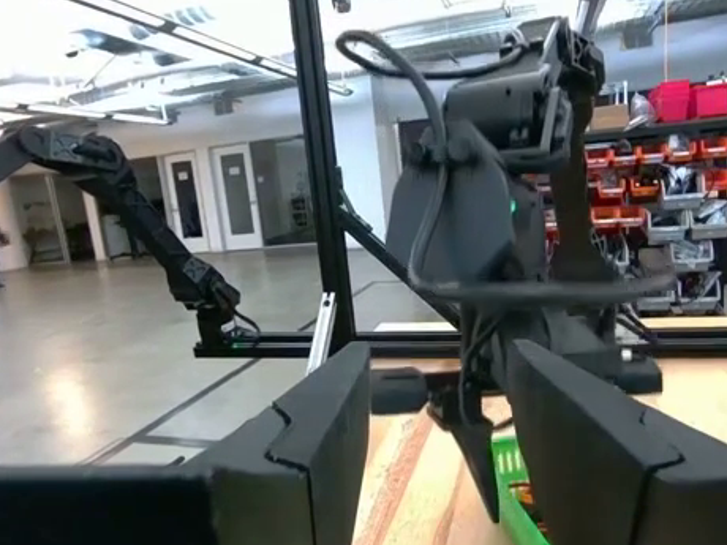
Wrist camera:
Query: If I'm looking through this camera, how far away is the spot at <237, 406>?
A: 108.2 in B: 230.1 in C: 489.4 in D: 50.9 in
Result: A
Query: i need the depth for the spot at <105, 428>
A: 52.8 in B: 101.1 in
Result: B
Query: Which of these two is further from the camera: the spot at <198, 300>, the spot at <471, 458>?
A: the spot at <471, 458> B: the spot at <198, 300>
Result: B
